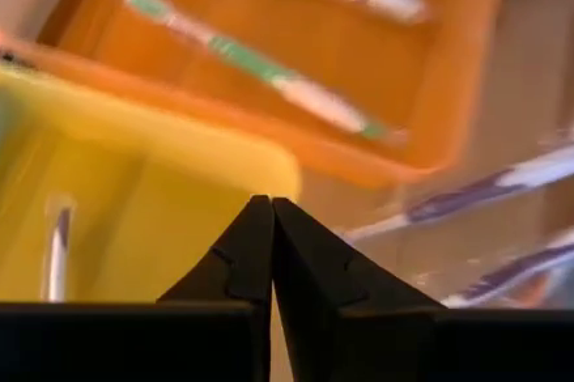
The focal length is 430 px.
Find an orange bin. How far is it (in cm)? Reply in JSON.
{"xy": [402, 68], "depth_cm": 26.1}
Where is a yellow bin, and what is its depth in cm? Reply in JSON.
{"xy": [26, 144], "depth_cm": 26.2}
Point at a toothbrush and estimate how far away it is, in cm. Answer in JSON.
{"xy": [302, 93], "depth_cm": 25.2}
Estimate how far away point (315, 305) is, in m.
0.07
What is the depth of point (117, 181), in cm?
25.3
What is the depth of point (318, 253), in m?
0.07
